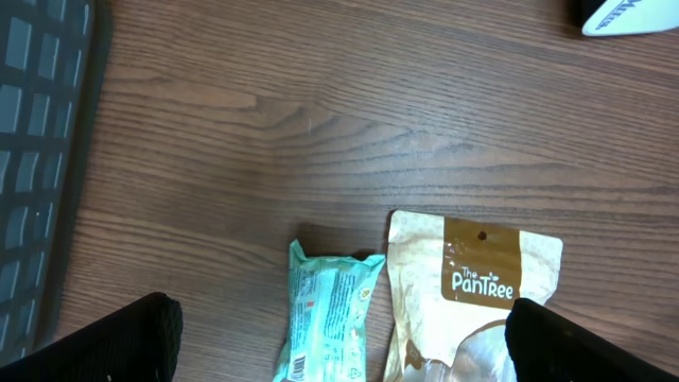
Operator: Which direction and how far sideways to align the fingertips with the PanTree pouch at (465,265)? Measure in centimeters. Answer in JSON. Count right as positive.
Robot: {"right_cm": 10.0}
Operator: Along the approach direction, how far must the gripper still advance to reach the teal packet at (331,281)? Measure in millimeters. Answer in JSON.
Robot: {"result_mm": 139}
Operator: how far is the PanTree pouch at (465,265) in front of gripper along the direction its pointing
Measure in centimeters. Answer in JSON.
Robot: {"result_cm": 15.0}
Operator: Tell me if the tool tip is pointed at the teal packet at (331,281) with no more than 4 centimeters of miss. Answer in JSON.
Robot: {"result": false}
